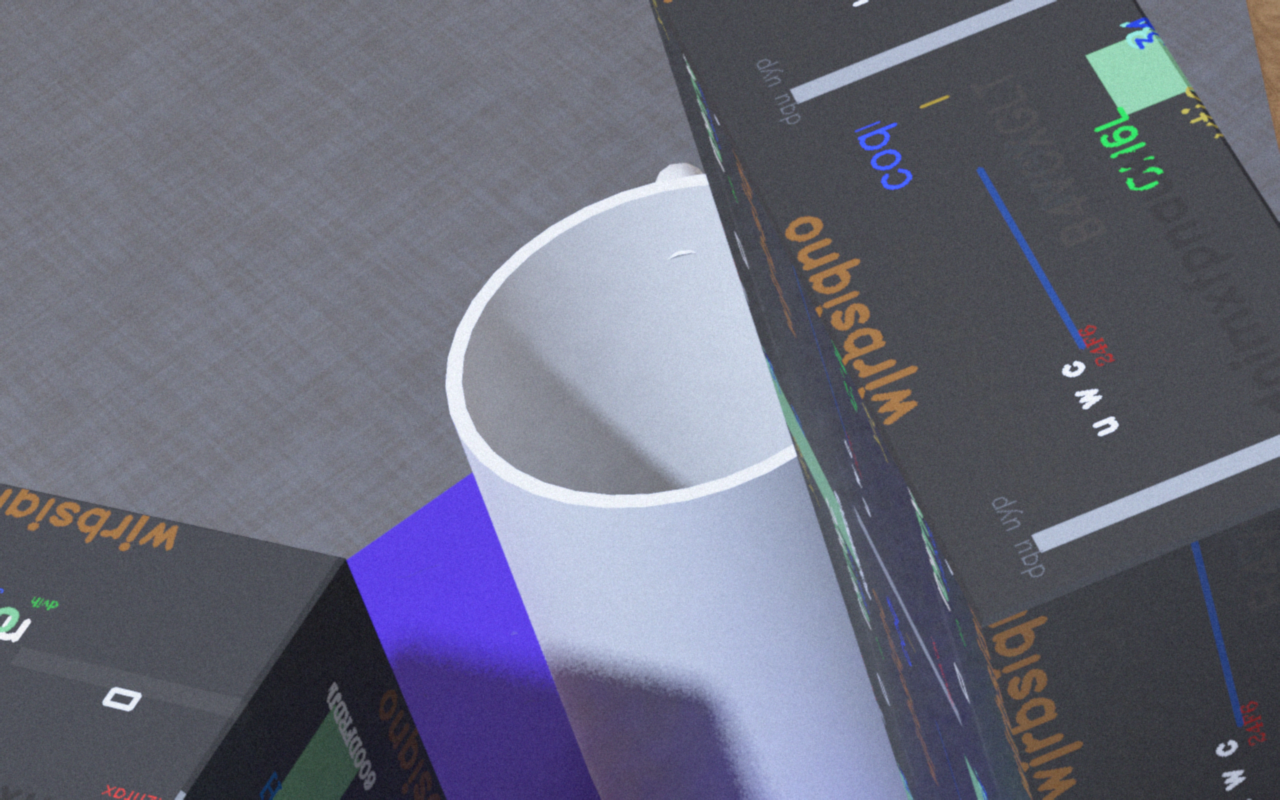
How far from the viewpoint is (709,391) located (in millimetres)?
992

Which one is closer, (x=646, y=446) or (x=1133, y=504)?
(x=1133, y=504)

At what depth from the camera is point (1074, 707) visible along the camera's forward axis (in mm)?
711

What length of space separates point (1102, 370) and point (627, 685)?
23.1cm

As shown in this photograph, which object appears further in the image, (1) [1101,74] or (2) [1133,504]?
(1) [1101,74]

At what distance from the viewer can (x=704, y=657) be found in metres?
0.924

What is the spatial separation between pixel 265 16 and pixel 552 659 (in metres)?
1.347

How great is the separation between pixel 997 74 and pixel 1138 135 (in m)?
0.028

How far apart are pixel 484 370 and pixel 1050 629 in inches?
10.43

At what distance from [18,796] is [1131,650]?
0.192m

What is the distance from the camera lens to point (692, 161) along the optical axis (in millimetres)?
2134

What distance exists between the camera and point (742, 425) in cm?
99.9

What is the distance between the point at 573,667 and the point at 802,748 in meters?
0.045

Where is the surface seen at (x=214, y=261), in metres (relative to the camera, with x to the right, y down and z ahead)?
(-0.181, -0.059, 2.165)

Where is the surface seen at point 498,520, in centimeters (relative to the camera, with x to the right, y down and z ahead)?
(-2.6, 2.2, 93.1)

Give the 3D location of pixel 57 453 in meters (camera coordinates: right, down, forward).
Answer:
(-0.240, 0.022, 2.102)

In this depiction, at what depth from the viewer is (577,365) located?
97.4 centimetres

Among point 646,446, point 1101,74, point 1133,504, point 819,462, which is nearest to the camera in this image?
point 1133,504

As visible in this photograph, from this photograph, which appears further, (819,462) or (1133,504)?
(819,462)

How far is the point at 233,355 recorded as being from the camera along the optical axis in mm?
2119

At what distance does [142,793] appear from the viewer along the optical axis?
0.793 meters

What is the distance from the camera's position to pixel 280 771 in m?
0.814

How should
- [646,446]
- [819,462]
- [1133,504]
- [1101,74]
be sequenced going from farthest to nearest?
[646,446]
[819,462]
[1101,74]
[1133,504]
